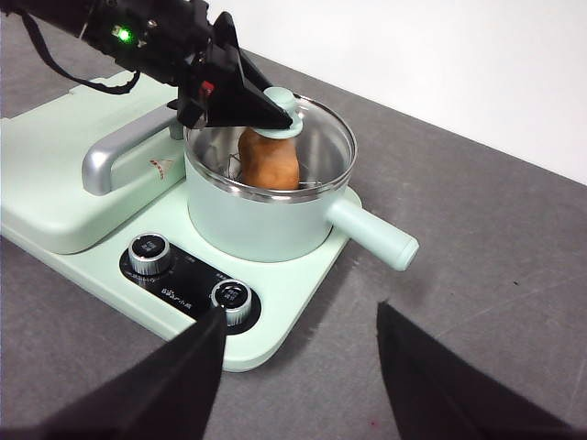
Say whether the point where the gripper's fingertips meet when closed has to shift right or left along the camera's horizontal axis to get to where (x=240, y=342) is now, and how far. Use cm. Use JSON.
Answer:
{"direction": "left", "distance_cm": 4.9}

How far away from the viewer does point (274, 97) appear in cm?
35.5

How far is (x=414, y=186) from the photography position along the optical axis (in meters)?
0.600

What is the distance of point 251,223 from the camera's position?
355mm

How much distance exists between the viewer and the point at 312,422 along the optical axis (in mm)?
348

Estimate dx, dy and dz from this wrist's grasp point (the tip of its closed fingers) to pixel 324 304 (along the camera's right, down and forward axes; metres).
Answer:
(0.023, 0.060, 0.308)

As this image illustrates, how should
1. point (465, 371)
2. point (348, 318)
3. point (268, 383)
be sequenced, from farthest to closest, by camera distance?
point (348, 318)
point (268, 383)
point (465, 371)

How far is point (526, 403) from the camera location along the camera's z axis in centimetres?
7.3

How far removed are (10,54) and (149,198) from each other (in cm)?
48.0

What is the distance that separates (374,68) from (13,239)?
1.967 ft

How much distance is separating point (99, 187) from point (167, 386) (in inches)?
12.77

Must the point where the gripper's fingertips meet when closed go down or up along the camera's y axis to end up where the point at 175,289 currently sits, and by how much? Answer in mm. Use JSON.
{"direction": "down", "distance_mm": 30}

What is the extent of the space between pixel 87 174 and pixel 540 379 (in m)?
0.467

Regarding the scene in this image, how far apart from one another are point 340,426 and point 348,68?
60.6 cm

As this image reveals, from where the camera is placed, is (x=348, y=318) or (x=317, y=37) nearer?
(x=348, y=318)

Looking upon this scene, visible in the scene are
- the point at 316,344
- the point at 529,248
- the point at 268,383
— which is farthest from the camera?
the point at 529,248

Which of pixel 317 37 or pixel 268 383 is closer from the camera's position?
pixel 268 383

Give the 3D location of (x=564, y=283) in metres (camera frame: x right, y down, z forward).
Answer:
(0.324, 0.080, 0.510)

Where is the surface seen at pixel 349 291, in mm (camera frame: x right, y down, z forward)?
(53, 79, 450)

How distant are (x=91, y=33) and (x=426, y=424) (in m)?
0.298

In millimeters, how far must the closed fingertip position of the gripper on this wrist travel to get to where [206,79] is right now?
229

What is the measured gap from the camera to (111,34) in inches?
10.78

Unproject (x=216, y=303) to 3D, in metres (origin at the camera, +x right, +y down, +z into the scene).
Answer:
(-0.067, 0.068, 0.330)

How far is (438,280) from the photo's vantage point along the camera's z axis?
480mm

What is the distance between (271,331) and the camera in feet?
1.113

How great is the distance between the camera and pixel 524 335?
44.6 cm

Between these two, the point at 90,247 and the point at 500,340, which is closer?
the point at 90,247
